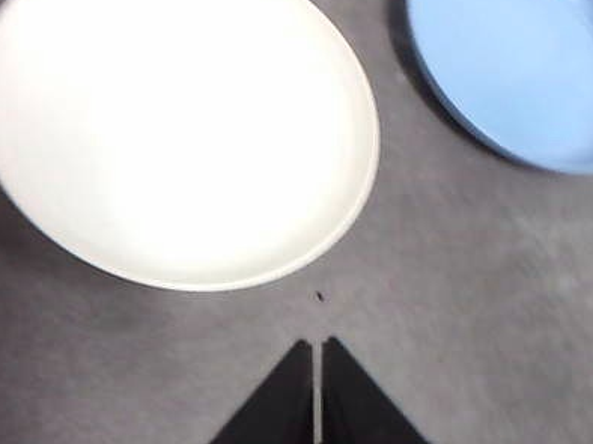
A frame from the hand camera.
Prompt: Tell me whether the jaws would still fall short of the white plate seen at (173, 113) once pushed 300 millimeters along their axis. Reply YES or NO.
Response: NO.

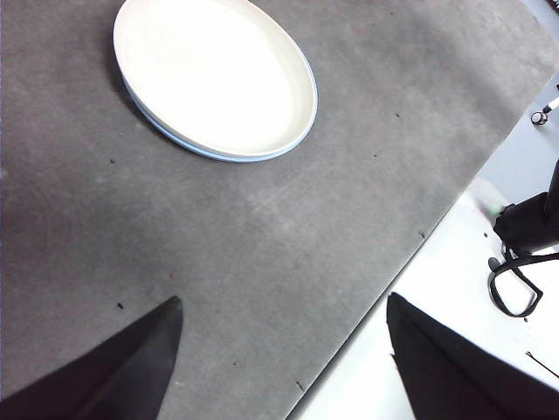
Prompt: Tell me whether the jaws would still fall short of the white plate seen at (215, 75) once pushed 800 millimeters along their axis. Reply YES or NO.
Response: NO.

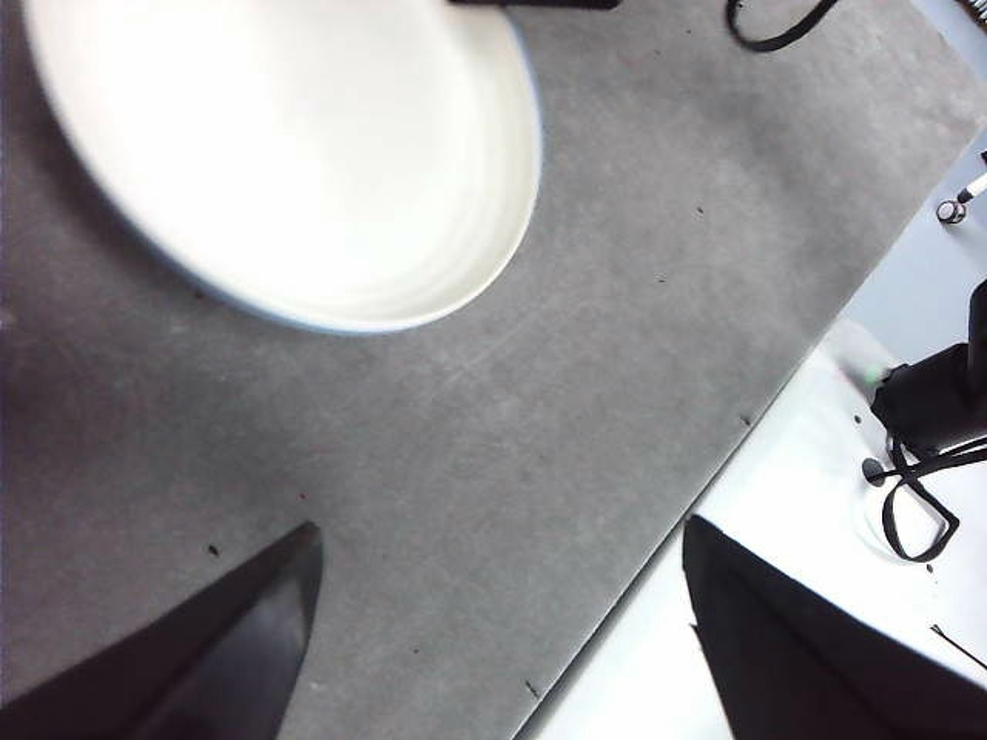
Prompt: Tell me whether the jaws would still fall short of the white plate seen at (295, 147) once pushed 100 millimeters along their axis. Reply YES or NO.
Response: YES.

